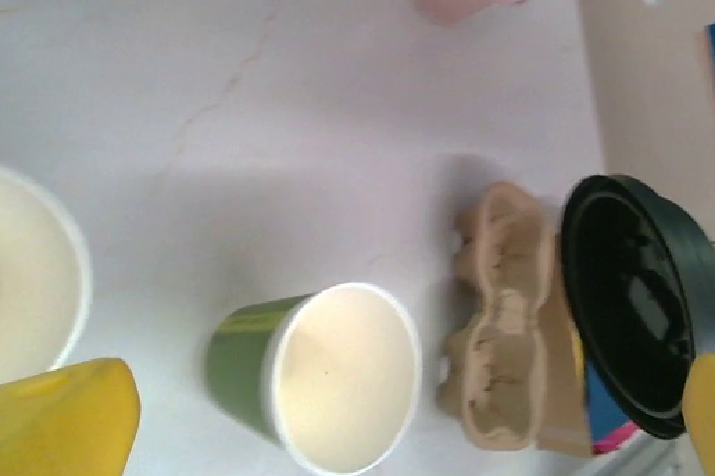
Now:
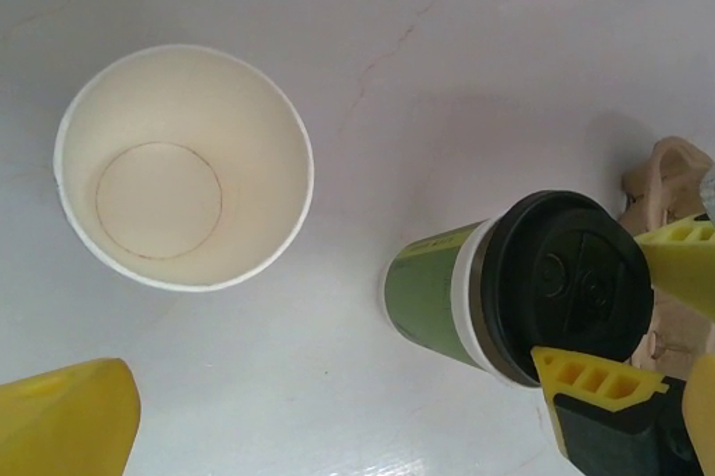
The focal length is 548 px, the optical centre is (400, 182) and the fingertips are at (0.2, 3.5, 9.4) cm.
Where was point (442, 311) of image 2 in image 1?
[256, 401]
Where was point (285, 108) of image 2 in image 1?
[48, 215]
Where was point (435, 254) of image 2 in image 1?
[250, 336]
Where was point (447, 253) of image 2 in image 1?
[260, 337]
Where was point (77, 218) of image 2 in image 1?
out of view
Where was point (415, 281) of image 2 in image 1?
[234, 361]
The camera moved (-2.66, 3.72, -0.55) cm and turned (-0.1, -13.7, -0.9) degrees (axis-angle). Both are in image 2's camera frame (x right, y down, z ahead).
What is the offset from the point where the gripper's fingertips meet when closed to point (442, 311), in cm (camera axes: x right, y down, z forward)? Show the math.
Same point in image 1: (256, 401)
Lens distortion: small
With the camera's turn undone = (256, 401) rotated by (0.1, 13.7, 0.9) degrees = (387, 391)
Parallax in y = 391 − 311 = 80 px
Pixels from centre = 391 − 182 = 209 px
Depth = (focal length × move down − pixels from centre × move ahead) / parallax = (548 × 3.72 − 209 × (-0.55)) / 80 = (2038.56 − (-114.95)) / 80 = 2153.51 / 80 = 26.9 cm
Right of the camera = (x − centre x) × depth / focal length = (442 − 400) × 26.9 / 548 = 2.1 cm
Down from the camera = (y − centre y) × depth / focal length = (311 − 182) × 26.9 / 548 = 6.3 cm
Offset = (right, down, depth) − fingertips = (2.1, 6.3, 26.9) − (0.2, 3.5, 9.4) = (1.9, 2.8, 17.5) cm
Would the fingertips close on that exact spot? no
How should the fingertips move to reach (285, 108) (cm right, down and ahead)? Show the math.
Same point in image 1: (48, 215)
Lens distortion: small
With the camera's turn undone = (48, 215) rotated by (0.1, 13.7, 0.9) degrees = (211, 206)
Parallax in y = 206 − 108 = 98 px
Pixels from centre = 206 − 182 = 24 px
Depth = (focal length × move down − pixels from centre × move ahead) / parallax = (548 × 3.72 − 24 × (-0.55)) / 98 = (2038.56 − (-13.2)) / 98 = 2051.76 / 98 = 20.9 cm
Right of the camera = (x − centre x) × depth / focal length = (285 − 400) × 20.9 / 548 = -4.4 cm
Down from the camera = (y − centre y) × depth / focal length = (108 − 182) × 20.9 / 548 = -2.8 cm
Offset = (right, down, depth) − fingertips = (-4.4, -2.8, 20.9) − (0.2, 3.5, 9.4) = (-4.6, -6.3, 11.5) cm
Would the fingertips close on that exact spot? no
